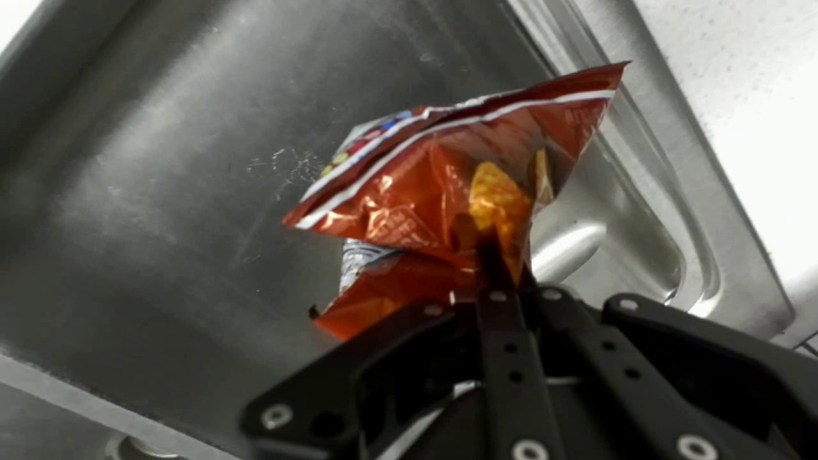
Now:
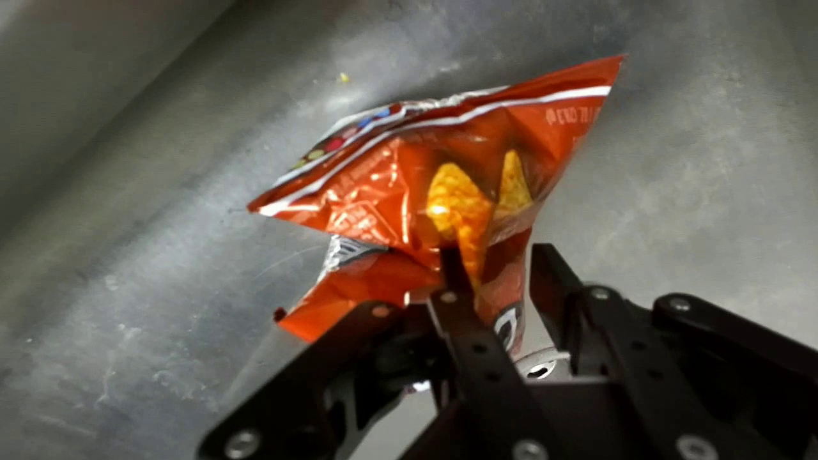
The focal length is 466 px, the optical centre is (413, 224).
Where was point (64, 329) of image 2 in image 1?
[77, 190]
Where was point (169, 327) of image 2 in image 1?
[138, 187]
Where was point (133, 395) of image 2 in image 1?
[123, 232]
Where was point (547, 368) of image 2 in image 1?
hidden
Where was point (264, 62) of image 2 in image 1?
[170, 23]
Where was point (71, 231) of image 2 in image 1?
[74, 128]
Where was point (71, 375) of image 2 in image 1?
[84, 219]
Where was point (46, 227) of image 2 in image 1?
[60, 125]
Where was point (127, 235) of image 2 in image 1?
[106, 129]
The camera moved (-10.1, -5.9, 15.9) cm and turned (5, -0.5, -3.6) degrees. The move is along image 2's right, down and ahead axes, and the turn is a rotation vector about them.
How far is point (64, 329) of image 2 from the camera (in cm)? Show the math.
Match in image 1: (77, 190)
Lens distortion: small
With the camera's turn undone = (77, 190) rotated by (-5, 0.5, 3.6) degrees = (86, 210)
Parallax in y = 210 - 329 = -119 px
Pixels from centre = 210 - 224 = -14 px
Depth = (focal length * move down - pixels from centre * move ahead) / parallax = (466 * (-5.9) - (-14) * 15.9) / (-119) = (-2749.4 - (-222.6)) / (-119) = -2526.8 / (-119) = 21.2 cm
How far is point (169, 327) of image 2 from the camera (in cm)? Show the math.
Match in image 1: (138, 187)
Lens distortion: small
With the camera's turn undone = (138, 187) rotated by (-5, 0.5, 3.6) degrees = (146, 211)
Parallax in y = 211 - 327 = -116 px
Pixels from centre = 211 - 224 = -13 px
Depth = (focal length * move down - pixels from centre * move ahead) / parallax = (466 * (-5.9) - (-13) * 15.9) / (-116) = (-2749.4 - (-206.7)) / (-116) = -2542.7 / (-116) = 21.9 cm
